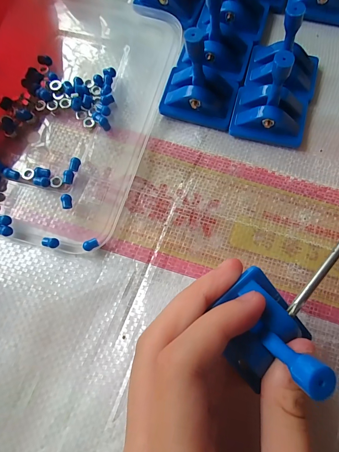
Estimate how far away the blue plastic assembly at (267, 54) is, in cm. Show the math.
Opposite edges: (300, 1), (301, 94)
Physical size ≈ 5.4 cm
Size in pixels = √((301 - 300)² + (94 - 1)²) = 93 px
Focal length ≈ 280 px
Depth = focal length × physical size / size in pixels = 280 × 5.4 / 93 = 16.3 cm
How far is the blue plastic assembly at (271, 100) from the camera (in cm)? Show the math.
Opposite edges: (282, 50), (282, 147)
Physical size ≈ 5.3 cm
Size in pixels = 147 - 50 = 97 px
Depth = focal length × physical size / size in pixels = 280 × 5.3 / 97 = 15.3 cm
